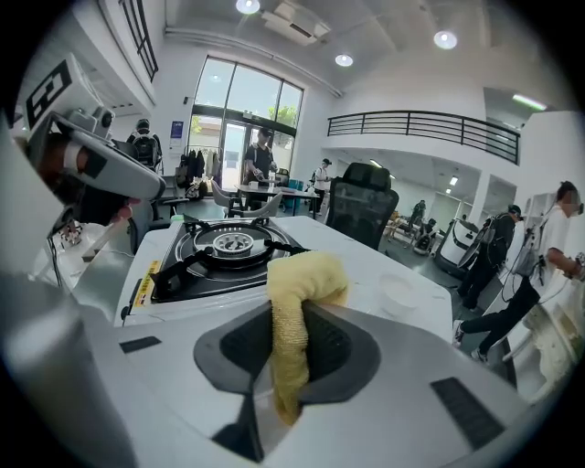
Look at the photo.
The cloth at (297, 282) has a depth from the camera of 10 centimetres.
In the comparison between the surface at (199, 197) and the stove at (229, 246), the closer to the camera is the stove at (229, 246).
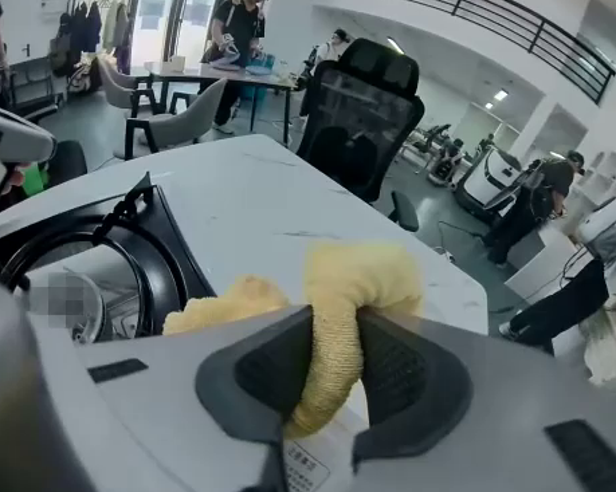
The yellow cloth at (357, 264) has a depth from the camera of 11 centimetres.
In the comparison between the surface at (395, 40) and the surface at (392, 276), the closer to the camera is the surface at (392, 276).
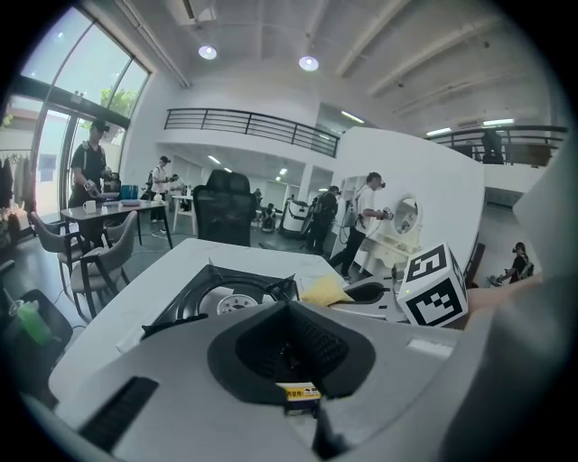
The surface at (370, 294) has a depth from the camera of 21 centimetres.
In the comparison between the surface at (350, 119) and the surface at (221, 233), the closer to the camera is the surface at (221, 233).
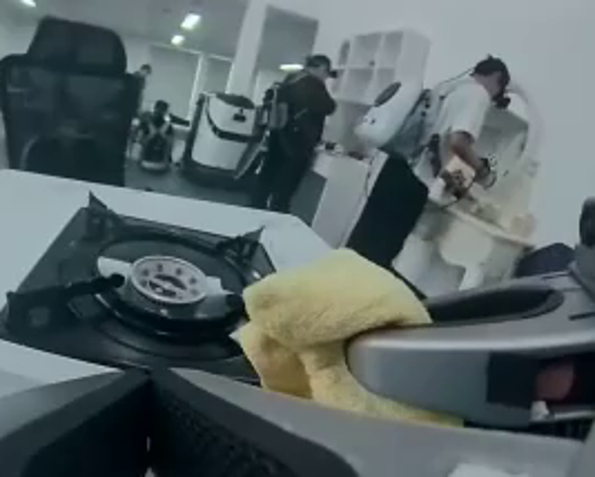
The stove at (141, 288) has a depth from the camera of 24 centimetres.
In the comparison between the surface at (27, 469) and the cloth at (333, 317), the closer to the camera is the surface at (27, 469).
